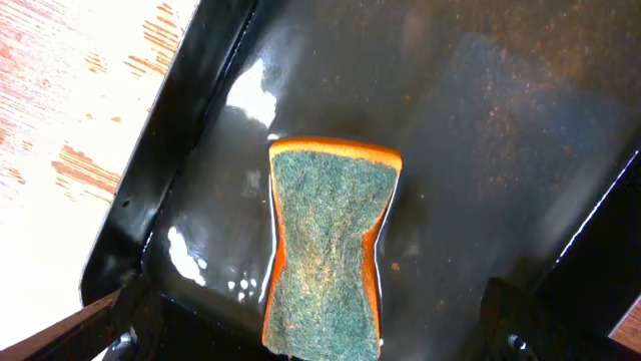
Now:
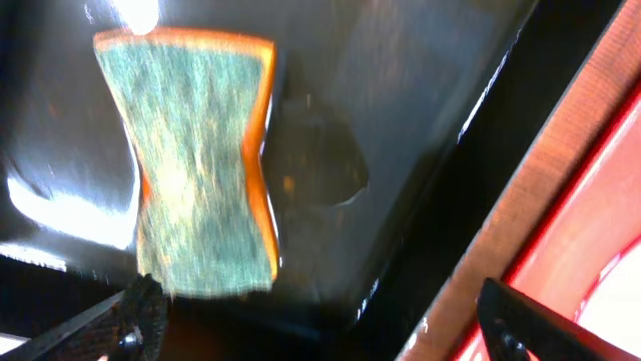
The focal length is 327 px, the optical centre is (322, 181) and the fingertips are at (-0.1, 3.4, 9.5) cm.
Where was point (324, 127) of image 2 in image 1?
[434, 223]
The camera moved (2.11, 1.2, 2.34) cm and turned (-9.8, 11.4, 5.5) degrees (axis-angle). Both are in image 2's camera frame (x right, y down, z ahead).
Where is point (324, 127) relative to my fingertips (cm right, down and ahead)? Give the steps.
Same point in image 1: (434, 223)
Lens distortion: small
Without the rotation = (434, 223) rotated by (9.8, -11.4, -5.5) degrees = (365, 159)
Disparity in x = 365 - 324 = 41 px
Pixels from centre = 365 - 322 = 43 px
Depth = (focal length · move right - pixels from centre · move ahead) / disparity = (327 · 2.11 - 43 · 2.34) / 41 = (689.97 - 100.62) / 41 = 589.35 / 41 = 14.4 cm
Right of the camera = (x - centre x) · depth / focal length = (324 - 322) · 14.4 / 327 = 0.1 cm
Down from the camera = (y - centre y) · depth / focal length = (127 - 181) · 14.4 / 327 = -2.4 cm
Offset = (right, down, depth) - fingertips = (0.1, -2.4, 14.4) - (-0.1, 3.4, 9.5) = (0.2, -5.8, 4.9) cm
Between the fingers? no
